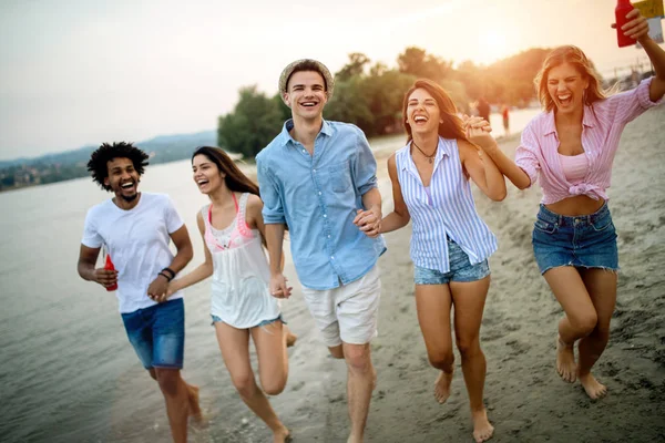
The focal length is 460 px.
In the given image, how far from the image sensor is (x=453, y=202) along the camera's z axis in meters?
3.16

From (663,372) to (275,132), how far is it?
66611 millimetres

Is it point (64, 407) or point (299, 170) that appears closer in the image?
point (299, 170)

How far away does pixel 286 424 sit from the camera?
176 inches

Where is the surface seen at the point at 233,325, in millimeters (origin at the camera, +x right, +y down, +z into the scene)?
(-810, 846, 3732)

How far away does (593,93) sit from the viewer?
3.23 meters

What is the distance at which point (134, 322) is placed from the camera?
13.3ft

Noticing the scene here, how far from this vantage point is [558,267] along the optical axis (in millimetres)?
3217

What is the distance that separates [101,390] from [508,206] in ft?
25.5

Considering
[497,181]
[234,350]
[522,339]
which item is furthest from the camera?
[522,339]

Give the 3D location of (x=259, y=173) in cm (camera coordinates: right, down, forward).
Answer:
(-55, -37, 347)

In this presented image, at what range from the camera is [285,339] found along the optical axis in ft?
13.8

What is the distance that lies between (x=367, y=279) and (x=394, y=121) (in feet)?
247

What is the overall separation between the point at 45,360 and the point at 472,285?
26.8 feet

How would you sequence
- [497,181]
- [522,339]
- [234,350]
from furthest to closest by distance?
[522,339], [234,350], [497,181]

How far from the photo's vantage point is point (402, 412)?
4039 millimetres

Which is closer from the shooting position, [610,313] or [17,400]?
[610,313]

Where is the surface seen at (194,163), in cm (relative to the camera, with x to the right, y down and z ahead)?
(-118, -50, 389)

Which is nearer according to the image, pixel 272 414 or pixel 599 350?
pixel 599 350

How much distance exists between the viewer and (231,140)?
224 ft

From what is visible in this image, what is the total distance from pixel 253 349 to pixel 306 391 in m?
1.83

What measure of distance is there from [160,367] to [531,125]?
3.54 meters

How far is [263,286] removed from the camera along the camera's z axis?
3.81m
